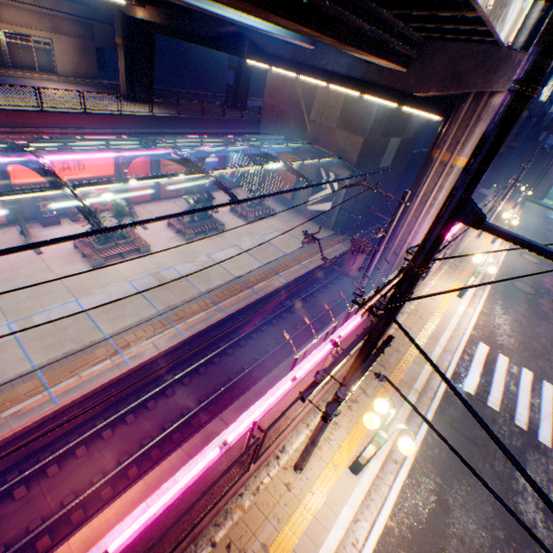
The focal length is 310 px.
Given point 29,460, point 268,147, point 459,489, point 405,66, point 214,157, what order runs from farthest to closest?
1. point 214,157
2. point 268,147
3. point 405,66
4. point 29,460
5. point 459,489

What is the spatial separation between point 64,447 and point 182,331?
683cm

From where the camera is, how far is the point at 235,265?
22.8m

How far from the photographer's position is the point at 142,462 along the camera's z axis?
40.9ft

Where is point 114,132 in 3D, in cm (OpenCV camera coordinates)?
(-1189, -1056, 2234)

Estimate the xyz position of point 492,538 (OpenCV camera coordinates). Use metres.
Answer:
(4.67, 5.66, 6.62)

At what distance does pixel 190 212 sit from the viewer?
14.0 metres

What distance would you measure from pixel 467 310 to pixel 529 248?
503 inches

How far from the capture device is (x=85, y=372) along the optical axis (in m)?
13.7

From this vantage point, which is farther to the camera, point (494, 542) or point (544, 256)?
point (494, 542)

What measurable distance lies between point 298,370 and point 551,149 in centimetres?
4472

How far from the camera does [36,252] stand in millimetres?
19219

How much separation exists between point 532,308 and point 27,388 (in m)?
23.5

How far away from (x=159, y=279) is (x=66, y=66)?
3249 centimetres

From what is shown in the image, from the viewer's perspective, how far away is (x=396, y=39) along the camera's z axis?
12.5 m

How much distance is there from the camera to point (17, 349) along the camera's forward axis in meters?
13.8

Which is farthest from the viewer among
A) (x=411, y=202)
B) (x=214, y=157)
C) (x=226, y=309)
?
(x=214, y=157)

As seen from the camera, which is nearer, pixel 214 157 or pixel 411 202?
pixel 411 202

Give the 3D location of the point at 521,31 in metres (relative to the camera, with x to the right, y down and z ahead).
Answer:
(9.52, -9.57, 11.94)

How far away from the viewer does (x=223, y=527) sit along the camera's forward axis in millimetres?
5579

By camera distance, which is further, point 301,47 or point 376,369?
point 301,47

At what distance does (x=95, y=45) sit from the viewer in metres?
35.5

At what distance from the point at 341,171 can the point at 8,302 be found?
1041 inches
